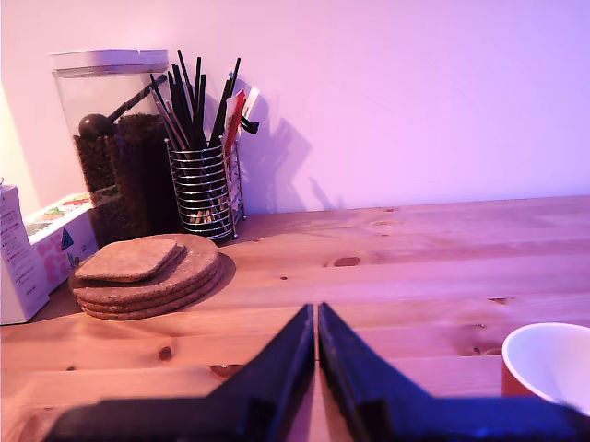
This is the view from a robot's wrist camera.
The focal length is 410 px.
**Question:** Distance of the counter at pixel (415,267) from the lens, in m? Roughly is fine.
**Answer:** From where the picture was taken, the counter at pixel (415,267) is about 0.53 meters away.

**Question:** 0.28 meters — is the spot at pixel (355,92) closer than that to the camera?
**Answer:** no

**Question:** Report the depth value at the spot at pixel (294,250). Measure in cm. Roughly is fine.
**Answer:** The z-distance from the camera to the spot at pixel (294,250) is 62 centimeters.

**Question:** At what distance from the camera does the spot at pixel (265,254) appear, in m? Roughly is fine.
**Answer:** In camera coordinates, the spot at pixel (265,254) has a depth of 0.62 meters.

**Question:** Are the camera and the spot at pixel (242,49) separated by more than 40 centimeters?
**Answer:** yes

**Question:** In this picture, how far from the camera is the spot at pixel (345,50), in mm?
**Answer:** Measured from the camera, the spot at pixel (345,50) is 658 millimeters away.

